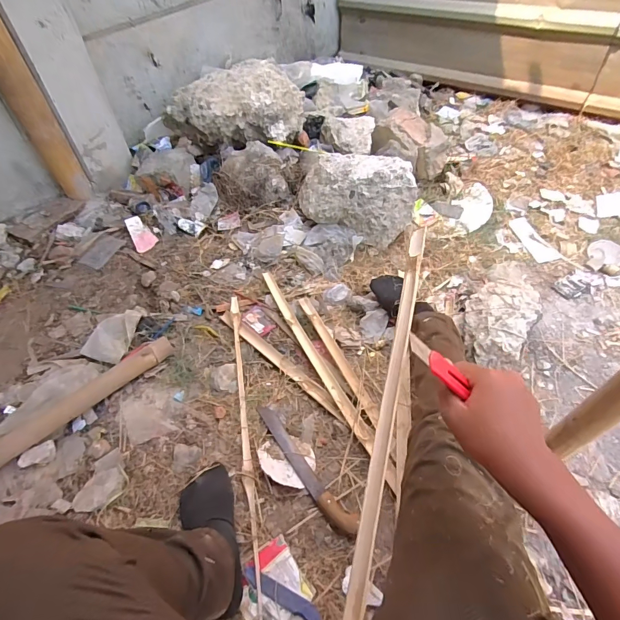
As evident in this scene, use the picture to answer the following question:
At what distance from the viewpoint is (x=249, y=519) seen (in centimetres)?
70.3

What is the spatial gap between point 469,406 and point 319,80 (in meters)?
1.593

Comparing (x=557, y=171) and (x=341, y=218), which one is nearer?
(x=341, y=218)

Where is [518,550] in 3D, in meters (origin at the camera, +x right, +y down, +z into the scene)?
(0.242, 0.279, 0.442)

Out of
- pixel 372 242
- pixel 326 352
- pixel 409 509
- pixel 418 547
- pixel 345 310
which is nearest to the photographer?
pixel 418 547

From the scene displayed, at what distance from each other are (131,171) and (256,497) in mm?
1147

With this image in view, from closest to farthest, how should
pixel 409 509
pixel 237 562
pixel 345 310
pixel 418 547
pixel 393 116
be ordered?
1. pixel 418 547
2. pixel 409 509
3. pixel 237 562
4. pixel 345 310
5. pixel 393 116

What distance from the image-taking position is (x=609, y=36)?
4.280 feet

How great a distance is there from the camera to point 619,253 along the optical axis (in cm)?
109.8

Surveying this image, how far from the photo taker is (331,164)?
3.716 ft

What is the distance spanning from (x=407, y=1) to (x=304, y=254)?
1307 millimetres

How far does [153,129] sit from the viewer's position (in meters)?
1.326

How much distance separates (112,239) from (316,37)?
1386 mm

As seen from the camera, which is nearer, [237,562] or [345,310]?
[237,562]

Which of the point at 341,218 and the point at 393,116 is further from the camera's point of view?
the point at 393,116

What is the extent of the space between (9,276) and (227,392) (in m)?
0.762

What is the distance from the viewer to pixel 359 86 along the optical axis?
1.539 m

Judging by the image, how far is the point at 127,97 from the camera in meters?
1.291

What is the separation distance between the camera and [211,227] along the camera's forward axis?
1217 millimetres

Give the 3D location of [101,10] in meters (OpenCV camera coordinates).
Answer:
(-0.603, -0.867, 1.102)

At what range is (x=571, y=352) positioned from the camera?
943 mm

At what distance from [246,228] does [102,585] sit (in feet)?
3.349

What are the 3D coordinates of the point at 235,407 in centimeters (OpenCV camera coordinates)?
(-16.6, 21.6, 84.5)
